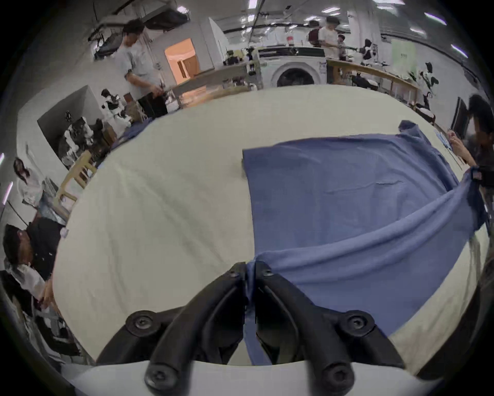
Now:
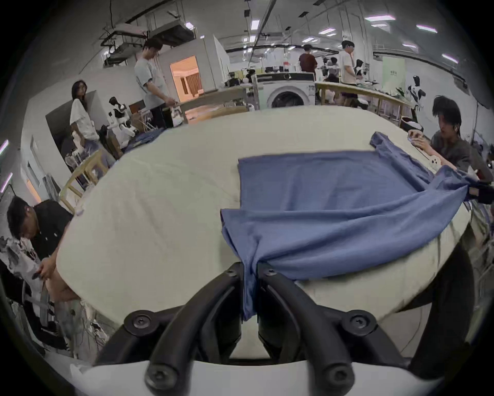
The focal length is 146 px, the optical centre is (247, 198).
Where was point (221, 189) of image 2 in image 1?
[206, 238]
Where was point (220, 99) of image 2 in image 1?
[218, 79]
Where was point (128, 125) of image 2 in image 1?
[123, 116]
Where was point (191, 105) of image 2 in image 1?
[185, 88]
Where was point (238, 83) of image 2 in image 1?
[238, 61]
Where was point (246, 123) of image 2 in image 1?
[248, 106]
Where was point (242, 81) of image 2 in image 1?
[242, 59]
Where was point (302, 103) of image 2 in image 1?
[311, 81]
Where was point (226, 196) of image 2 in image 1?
[214, 257]
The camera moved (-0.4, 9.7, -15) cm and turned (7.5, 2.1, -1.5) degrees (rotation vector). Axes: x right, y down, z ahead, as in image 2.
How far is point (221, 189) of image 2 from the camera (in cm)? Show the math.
In image 1: (206, 238)
Lens distortion: small
Without the rotation = (206, 238) rotated by (-7.5, -2.1, 1.5) degrees = (197, 259)
Disparity in y = 259 - 189 = 70 px
Pixels from centre = 259 - 198 = 61 px
Depth = (focal length * move down - pixels from centre * move ahead) / disparity = (146 * 9.7 - 61 * (-15)) / 70 = (1416.2 - (-915)) / 70 = 2331.2 / 70 = 33.3 cm
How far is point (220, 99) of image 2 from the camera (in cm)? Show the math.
In image 1: (218, 79)
Lens distortion: too large to triangulate
Depth by eye ~ 129.2 cm
